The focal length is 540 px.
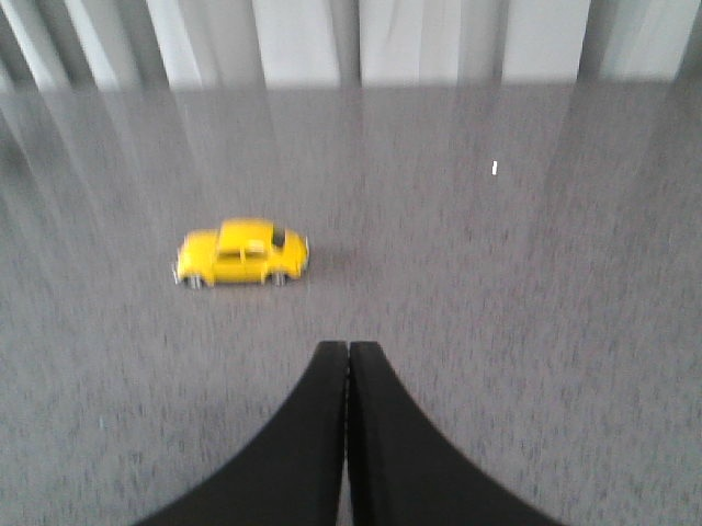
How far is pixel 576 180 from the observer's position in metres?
0.527

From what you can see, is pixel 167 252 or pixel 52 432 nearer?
pixel 52 432

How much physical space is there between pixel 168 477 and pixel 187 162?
0.349m

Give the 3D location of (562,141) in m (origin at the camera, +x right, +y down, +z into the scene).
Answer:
(0.229, -0.116, 0.579)

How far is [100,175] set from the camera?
572 mm

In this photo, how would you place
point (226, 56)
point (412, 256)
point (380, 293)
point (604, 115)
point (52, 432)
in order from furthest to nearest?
1. point (226, 56)
2. point (604, 115)
3. point (412, 256)
4. point (380, 293)
5. point (52, 432)

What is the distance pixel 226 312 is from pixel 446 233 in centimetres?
20.2

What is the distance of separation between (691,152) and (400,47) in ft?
1.127

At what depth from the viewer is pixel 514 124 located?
2.002 feet

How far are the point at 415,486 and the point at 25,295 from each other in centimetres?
47.1

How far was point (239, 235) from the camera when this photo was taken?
435mm

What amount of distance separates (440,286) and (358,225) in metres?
0.102

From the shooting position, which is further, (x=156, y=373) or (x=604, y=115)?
(x=604, y=115)

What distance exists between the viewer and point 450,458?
0.071 m

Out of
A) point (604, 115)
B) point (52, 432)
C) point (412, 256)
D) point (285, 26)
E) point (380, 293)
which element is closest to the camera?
point (52, 432)

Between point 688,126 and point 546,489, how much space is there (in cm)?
46.3

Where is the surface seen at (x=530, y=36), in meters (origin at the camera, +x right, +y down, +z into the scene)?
(0.222, -0.259, 0.660)

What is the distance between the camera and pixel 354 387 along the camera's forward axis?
97 mm

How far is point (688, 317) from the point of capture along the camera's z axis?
1.322ft

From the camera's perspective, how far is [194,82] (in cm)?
73.7

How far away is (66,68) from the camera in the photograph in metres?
0.754

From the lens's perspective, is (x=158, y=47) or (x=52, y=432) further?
(x=158, y=47)

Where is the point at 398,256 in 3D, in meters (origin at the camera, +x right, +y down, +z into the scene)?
(0.044, 0.006, 0.460)
